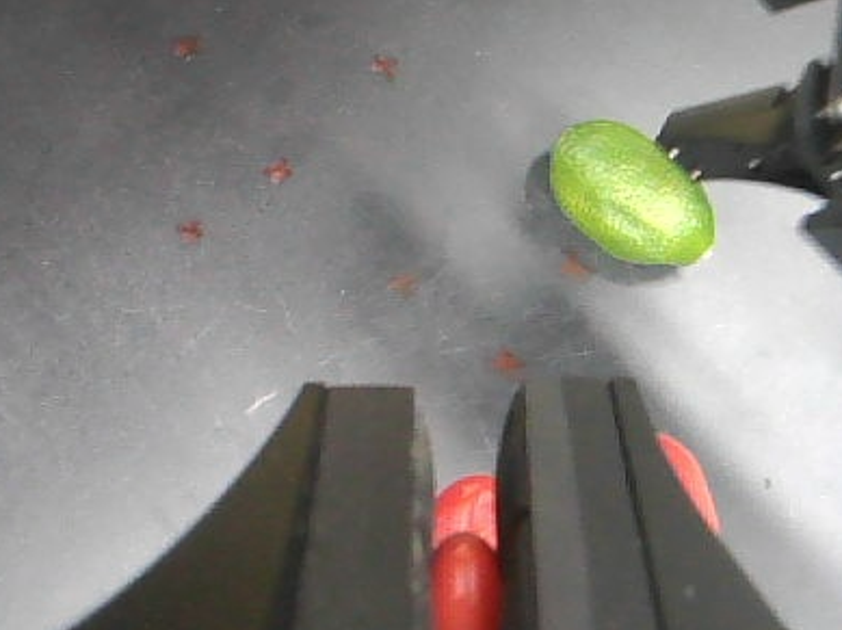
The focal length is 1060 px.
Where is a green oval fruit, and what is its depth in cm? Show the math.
Pixel: (628, 198)
Opposite edges: (564, 132), (692, 261)
Size in pixels = √((692 - 564)² + (261 - 132)²) = 182 px
True size ≈ 8.0 cm
Depth = focal length · true size / size in pixels = 1060 · 8.0 / 182 = 46.6 cm
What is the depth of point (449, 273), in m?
0.49
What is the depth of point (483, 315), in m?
0.49
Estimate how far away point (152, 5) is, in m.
0.52
